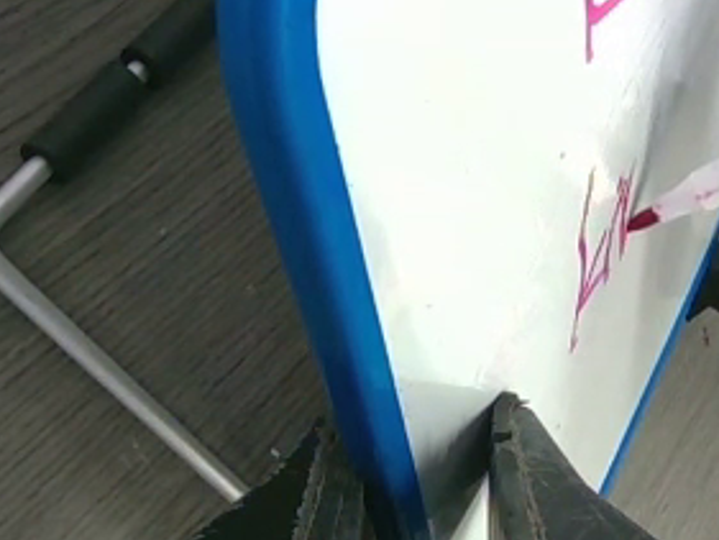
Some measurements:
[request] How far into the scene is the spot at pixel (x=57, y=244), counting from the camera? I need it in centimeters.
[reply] It's roughly 19.5 centimetres from the lens.
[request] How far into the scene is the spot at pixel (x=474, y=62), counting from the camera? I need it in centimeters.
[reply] It's roughly 10.2 centimetres from the lens.
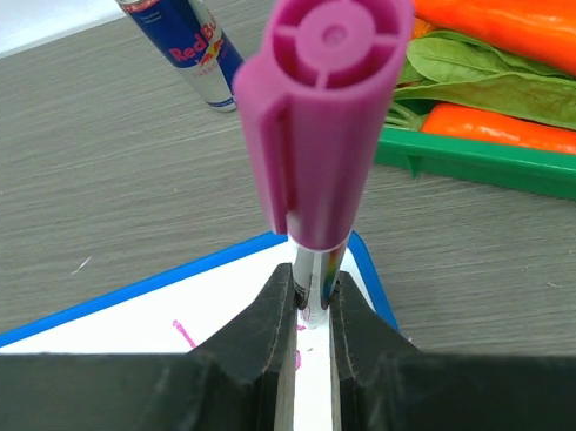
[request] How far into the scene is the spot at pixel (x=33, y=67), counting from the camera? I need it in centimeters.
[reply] It's roughly 61.7 centimetres from the lens.
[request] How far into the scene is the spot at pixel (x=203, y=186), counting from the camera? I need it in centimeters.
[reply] It's roughly 41.7 centimetres from the lens.
